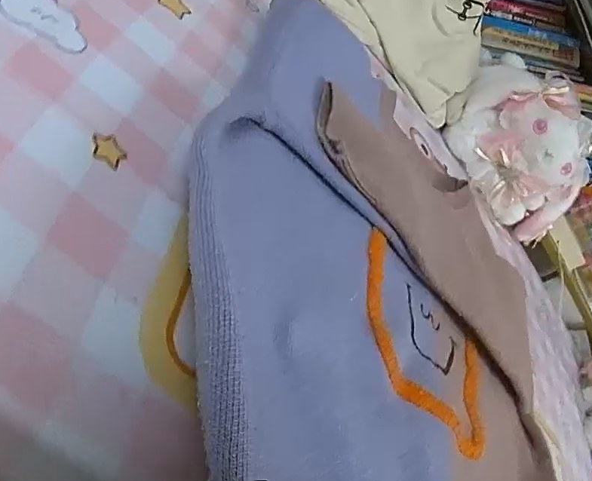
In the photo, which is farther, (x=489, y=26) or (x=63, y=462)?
(x=489, y=26)

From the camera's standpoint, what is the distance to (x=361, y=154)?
32.6cm

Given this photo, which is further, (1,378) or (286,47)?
(286,47)

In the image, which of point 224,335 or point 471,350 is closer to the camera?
point 224,335

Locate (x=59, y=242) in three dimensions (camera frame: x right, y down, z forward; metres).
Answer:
(-0.077, -0.001, 0.173)

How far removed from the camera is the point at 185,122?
0.259 m

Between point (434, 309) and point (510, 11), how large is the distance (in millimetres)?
514

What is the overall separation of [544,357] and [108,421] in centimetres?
59.5

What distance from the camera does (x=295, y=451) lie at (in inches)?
7.06

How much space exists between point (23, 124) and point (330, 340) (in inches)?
5.79

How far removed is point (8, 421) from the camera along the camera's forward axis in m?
0.132

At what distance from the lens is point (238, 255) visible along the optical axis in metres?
0.214

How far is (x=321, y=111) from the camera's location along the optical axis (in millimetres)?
314

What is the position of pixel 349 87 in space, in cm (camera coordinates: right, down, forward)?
(3.6, -10.2, 36.1)

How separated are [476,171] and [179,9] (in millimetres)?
445

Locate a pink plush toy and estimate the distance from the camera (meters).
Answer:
(526,148), 0.624 meters

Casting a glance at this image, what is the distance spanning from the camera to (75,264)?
17.4 cm

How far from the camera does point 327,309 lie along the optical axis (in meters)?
0.239
